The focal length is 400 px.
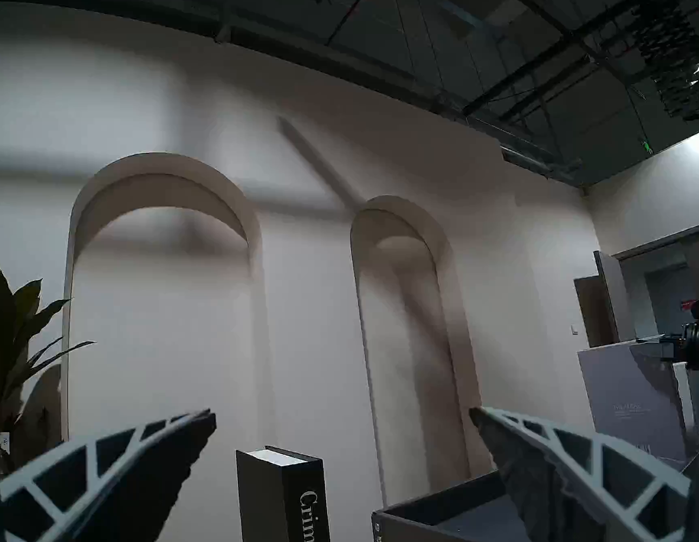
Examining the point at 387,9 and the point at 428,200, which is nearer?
the point at 428,200

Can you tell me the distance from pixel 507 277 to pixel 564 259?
1.35 m

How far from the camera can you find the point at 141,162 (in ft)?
5.66

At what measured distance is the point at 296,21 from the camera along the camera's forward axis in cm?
400.6

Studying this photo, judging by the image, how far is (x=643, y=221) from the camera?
3.80m

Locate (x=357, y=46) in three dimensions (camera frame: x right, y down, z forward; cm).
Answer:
(9.1, -254.4, 440.9)

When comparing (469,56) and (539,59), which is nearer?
(539,59)

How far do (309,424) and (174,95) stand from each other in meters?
1.67

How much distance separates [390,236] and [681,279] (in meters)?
5.10

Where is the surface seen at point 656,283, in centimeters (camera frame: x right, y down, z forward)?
(452.5, 13.3, 529.5)

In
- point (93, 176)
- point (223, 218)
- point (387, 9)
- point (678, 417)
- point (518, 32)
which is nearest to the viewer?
point (678, 417)

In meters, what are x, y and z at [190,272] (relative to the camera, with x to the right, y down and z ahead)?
(-0.743, 0.001, 1.810)

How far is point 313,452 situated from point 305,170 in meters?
1.41

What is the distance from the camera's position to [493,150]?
10.493 feet

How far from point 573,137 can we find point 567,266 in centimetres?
327.0

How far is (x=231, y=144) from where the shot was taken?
75.84 inches

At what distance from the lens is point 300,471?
0.33 meters

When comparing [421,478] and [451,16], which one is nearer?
[421,478]

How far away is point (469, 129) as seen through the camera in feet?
10.22

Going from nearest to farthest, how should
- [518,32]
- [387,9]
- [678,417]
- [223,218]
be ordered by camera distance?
[678,417] < [223,218] < [387,9] < [518,32]

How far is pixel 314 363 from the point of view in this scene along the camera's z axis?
1772 mm

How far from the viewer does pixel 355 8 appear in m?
3.95

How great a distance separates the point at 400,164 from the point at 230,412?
1.78 m
